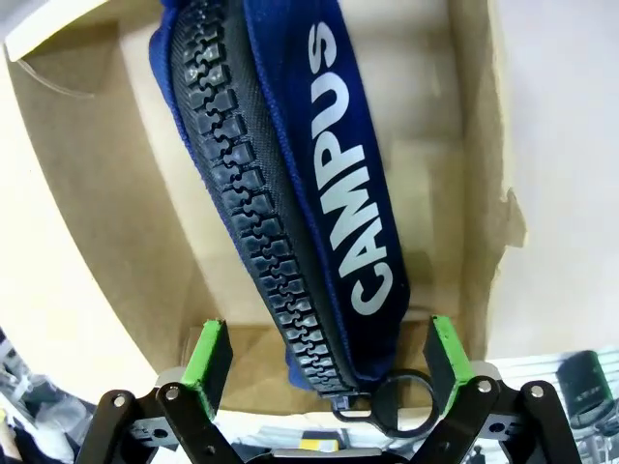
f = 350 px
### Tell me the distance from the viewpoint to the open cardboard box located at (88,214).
About 15.4 cm.

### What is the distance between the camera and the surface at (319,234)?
About 11.8 cm.

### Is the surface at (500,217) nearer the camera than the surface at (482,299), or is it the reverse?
The surface at (500,217).

